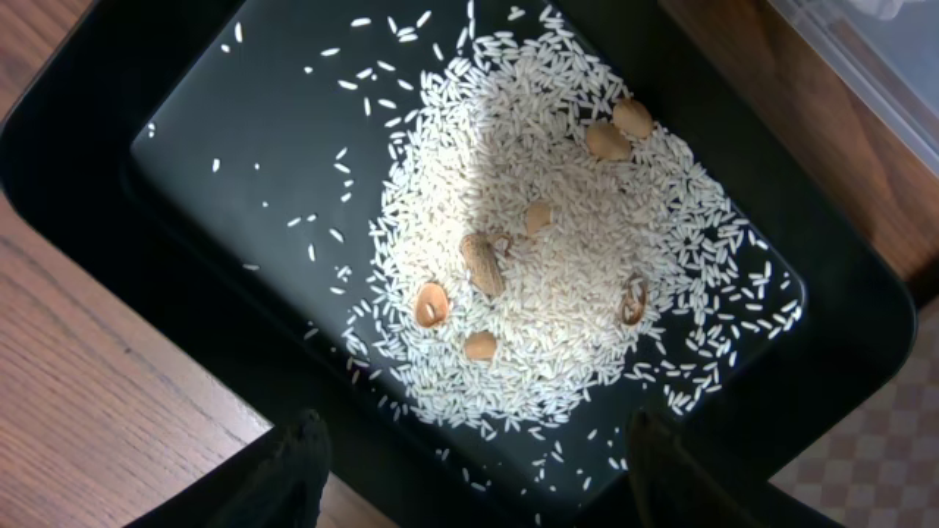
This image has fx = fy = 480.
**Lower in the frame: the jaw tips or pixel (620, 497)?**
pixel (620, 497)

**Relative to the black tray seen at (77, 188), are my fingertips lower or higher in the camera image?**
lower

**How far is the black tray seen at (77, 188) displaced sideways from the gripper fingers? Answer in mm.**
left: 143mm

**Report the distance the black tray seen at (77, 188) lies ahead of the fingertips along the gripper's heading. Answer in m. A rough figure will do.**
0.09m

